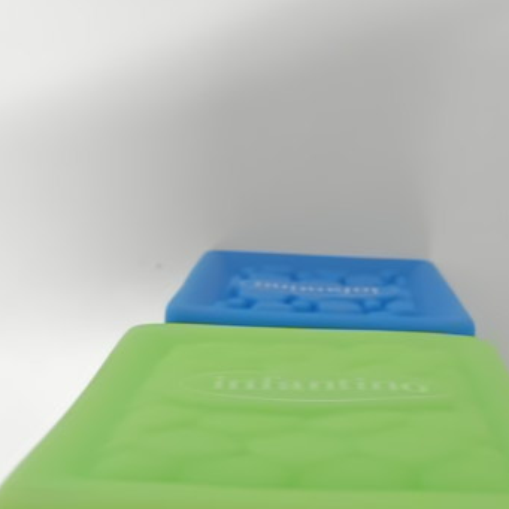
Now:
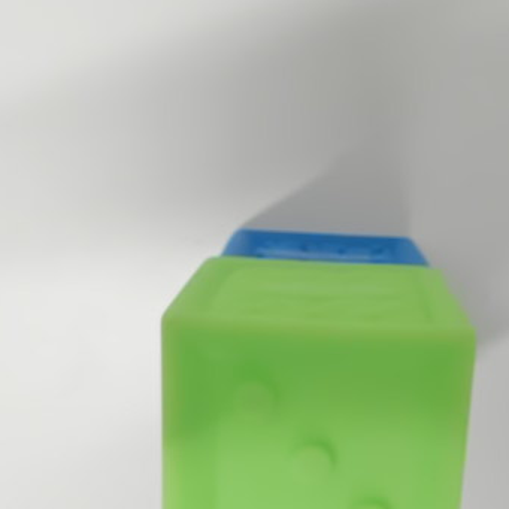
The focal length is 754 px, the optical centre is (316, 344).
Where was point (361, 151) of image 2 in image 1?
[368, 149]
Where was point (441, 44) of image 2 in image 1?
[472, 6]
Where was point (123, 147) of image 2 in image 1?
[56, 145]
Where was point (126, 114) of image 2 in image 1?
[58, 102]
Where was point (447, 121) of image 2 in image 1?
[479, 109]
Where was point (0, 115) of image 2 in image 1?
out of view
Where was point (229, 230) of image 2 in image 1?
[197, 252]
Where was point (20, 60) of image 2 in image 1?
out of view
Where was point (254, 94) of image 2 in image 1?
[226, 75]
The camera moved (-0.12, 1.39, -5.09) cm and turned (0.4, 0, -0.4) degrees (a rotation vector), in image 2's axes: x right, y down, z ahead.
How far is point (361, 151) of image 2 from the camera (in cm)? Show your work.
Same point in image 1: (368, 149)
Lens distortion: small
Without the rotation = (368, 149) rotated by (-0.4, 0, 0.4) degrees = (369, 155)
Shift in x = 369 − 361 = 8 px, too small to triangulate
Depth by eye ≈ 21.8 cm
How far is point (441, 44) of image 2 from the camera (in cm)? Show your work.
Same point in image 1: (472, 6)
Lens distortion: small
Without the rotation = (472, 6) rotated by (-0.4, 0, 0.4) degrees = (474, 13)
Shift in x = 474 − 441 = 33 px
Pixels from centre = 474 − 316 = 158 px
Depth = (focal length × move right − pixels from centre × move ahead) / shift = (754 × (-0.12) − 158 × (-5.09)) / 33 = (-90.48 − (-804.22)) / 33 = 713.74 / 33 = 21.6 cm
